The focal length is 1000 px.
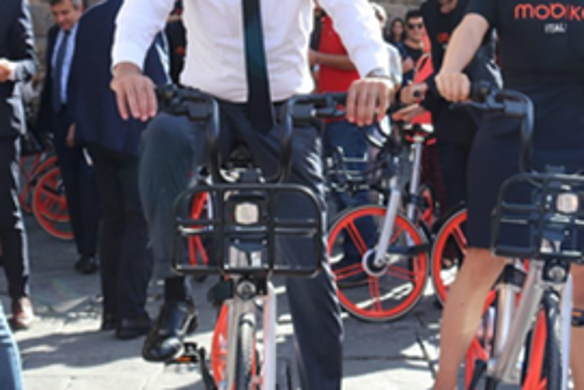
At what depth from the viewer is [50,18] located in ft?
27.2

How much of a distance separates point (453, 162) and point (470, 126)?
0.26 metres

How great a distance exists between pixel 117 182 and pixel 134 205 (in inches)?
6.6

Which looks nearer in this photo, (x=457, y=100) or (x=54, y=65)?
(x=457, y=100)

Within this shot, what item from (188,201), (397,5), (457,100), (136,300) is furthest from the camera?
(397,5)

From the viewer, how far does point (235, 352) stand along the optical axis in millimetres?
2526

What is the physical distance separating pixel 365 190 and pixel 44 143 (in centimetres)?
343

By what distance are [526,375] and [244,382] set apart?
817mm

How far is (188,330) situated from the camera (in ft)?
11.0

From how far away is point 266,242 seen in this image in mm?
2440

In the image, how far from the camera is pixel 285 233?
2412mm

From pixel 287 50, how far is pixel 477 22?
27.5 inches

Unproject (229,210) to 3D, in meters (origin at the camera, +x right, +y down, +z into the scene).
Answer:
(-0.15, 0.04, 2.40)

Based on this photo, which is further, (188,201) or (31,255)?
(31,255)

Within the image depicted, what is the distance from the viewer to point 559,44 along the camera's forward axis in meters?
3.26

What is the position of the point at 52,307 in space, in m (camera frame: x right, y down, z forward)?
(-1.35, 0.63, 5.61)

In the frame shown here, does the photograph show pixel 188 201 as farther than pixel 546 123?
No

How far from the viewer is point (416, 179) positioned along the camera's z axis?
240 inches

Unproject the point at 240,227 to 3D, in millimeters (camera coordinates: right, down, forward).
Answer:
(-125, 76, 2405)

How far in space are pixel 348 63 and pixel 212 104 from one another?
3841mm

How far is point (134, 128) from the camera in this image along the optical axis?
4900 millimetres

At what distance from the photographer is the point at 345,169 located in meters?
6.62

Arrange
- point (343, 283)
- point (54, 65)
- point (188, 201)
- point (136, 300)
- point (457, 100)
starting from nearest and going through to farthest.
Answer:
point (188, 201) → point (457, 100) → point (136, 300) → point (343, 283) → point (54, 65)
